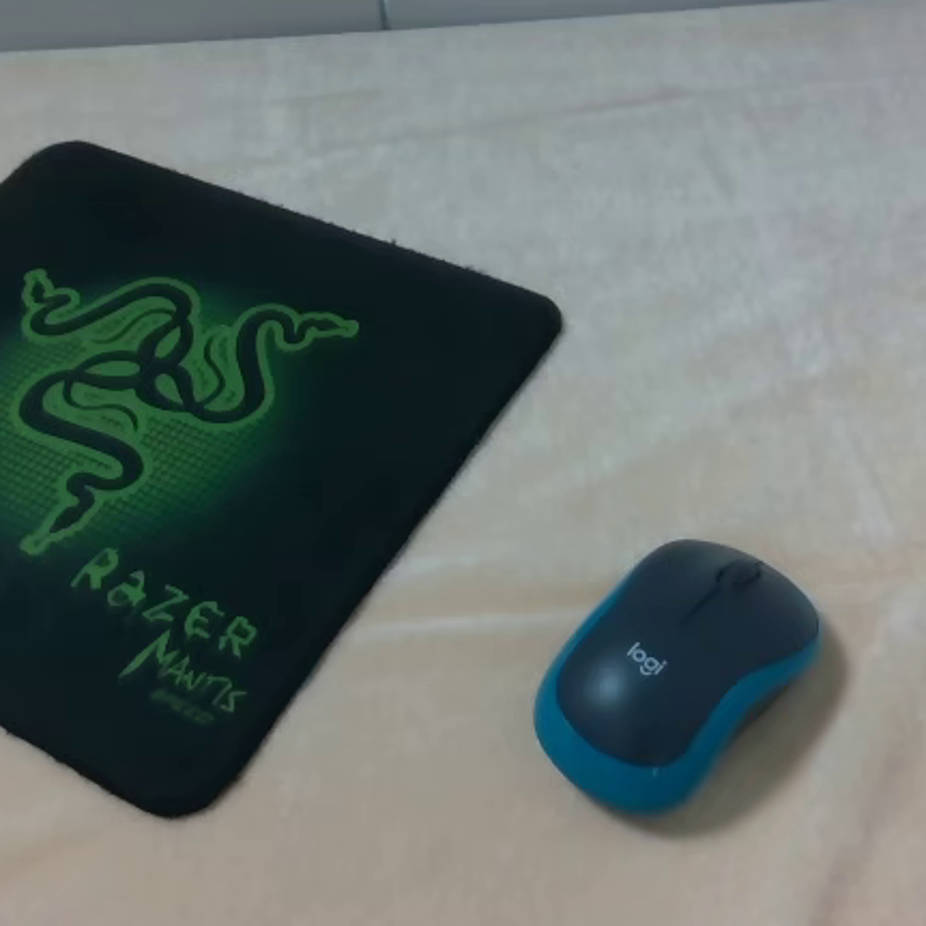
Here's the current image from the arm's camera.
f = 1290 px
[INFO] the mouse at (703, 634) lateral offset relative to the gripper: 8.2 cm to the right
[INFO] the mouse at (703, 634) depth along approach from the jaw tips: 22.3 cm
